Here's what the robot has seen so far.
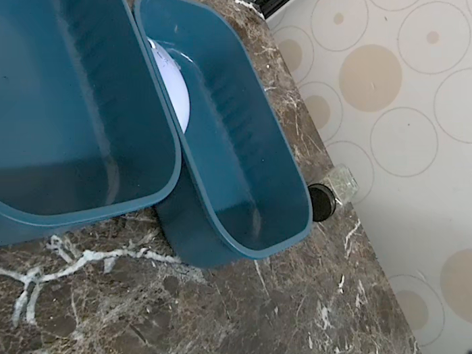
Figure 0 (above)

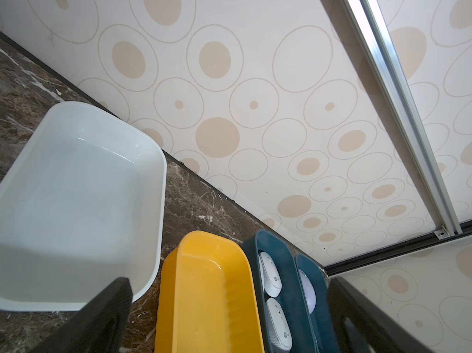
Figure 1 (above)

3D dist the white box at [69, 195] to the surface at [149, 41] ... 27.0 cm
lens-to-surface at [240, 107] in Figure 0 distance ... 49.6 cm
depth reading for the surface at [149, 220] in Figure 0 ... 38.1 cm
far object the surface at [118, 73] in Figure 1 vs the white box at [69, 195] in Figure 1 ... the surface at [118, 73] in Figure 1
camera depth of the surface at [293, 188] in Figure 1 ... 58.6 cm
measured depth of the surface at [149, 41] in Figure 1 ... 33.9 cm
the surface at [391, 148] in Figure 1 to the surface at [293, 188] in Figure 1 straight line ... 24.5 cm
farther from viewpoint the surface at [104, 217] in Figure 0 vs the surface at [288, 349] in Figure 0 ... the surface at [288, 349] in Figure 0
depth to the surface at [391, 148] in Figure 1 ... 49.3 cm
